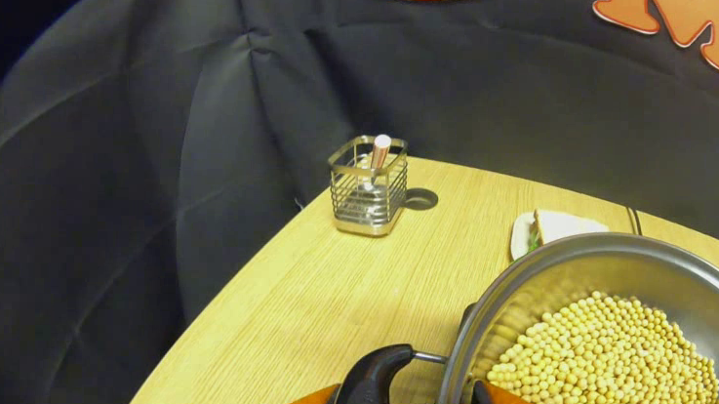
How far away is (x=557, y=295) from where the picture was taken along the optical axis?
0.536ft

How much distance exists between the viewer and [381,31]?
0.517 meters

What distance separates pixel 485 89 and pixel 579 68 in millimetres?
173

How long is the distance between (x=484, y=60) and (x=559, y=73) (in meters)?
0.127

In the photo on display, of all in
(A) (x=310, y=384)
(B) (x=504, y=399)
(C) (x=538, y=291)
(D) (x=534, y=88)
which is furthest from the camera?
(D) (x=534, y=88)

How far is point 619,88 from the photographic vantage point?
314 millimetres

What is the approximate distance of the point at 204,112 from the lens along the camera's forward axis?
0.573 m

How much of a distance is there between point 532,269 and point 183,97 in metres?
0.665

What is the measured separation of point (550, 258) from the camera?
0.505ft

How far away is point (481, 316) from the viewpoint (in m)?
0.123

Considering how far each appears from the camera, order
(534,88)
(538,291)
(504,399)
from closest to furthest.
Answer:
1. (504,399)
2. (538,291)
3. (534,88)

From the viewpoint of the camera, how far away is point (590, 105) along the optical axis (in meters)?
0.371

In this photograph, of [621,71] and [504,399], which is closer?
[504,399]

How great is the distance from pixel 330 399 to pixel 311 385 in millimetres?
182

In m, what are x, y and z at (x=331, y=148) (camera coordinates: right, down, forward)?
(-0.067, -0.140, 0.701)

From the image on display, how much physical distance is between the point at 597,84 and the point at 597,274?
37.8cm

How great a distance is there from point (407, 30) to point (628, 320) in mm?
586

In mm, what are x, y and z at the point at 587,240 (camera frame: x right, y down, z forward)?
(144, 22, 156)

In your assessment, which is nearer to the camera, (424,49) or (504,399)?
(504,399)

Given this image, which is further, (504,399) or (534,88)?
(534,88)

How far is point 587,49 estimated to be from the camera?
311 mm

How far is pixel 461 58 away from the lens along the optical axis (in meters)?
0.466

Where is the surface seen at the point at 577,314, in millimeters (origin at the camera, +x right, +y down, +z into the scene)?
(149, 83, 160)
